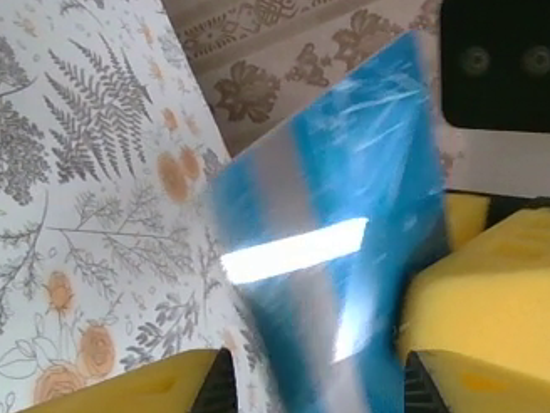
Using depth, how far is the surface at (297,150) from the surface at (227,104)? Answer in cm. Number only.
61.6
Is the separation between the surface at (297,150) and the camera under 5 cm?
no
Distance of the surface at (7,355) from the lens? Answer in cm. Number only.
30.2
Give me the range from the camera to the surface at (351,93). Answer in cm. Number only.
9.1
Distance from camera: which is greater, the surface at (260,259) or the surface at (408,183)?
surface at (408,183)
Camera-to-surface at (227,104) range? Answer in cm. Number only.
69.0
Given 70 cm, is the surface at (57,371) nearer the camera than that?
yes
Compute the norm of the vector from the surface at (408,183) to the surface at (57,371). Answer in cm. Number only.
26.6
